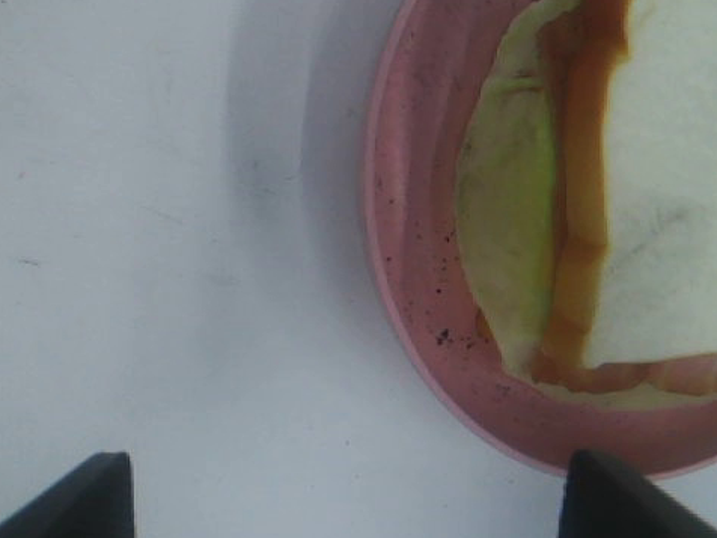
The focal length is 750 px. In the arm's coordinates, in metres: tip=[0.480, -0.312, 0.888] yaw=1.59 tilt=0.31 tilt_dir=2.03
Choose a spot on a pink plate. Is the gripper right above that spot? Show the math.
Pink plate: pixel (452, 20)
Where the gripper would land: (227, 313)
Error right in the picture ≈ 0.073 m
Error up in the picture ≈ 0.093 m
Picture right, in the arm's axes = (cos(yaw), sin(yaw)) = (cos(1.59), sin(1.59)) = (-0.019, 1.000)
Picture up, in the arm's axes = (-sin(yaw), cos(yaw)) = (-1.000, -0.019)
Move = error right × picture right + error up × picture up = 0.073 × (-0.019, 1.000) + 0.093 × (-1.000, -0.019) = (-0.094, 0.071) m
New position = tip + move = (0.480, -0.312) + (-0.094, 0.071) = (0.386, -0.241) m
Distance to move = √((-0.094)² + 0.071²) = 0.118 m
Lined up (within 0.02 m)? 0.118 ≥ 0.02, so no
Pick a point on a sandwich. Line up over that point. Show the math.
Sandwich: pixel (643, 183)
Where the gripper would land: (227, 313)
Error right in the picture ≈ 0.118 m
Error up in the picture ≈ 0.045 m
Picture right, in the arm's axes = (cos(yaw), sin(yaw)) = (cos(1.59), sin(1.59)) = (-0.019, 1.000)
Picture up, in the arm's axes = (-sin(yaw), cos(yaw)) = (-1.000, -0.019)
Move = error right × picture right + error up × picture up = 0.118 × (-0.019, 1.000) + 0.045 × (-1.000, -0.019) = (-0.047, 0.117) m
New position = tip + move = (0.480, -0.312) + (-0.047, 0.117) = (0.433, -0.195) m
Distance to move = √((-0.047)² + 0.117²) = 0.126 m
Lined up before moving (within 0.02 m)? 0.126 ≥ 0.02, so no
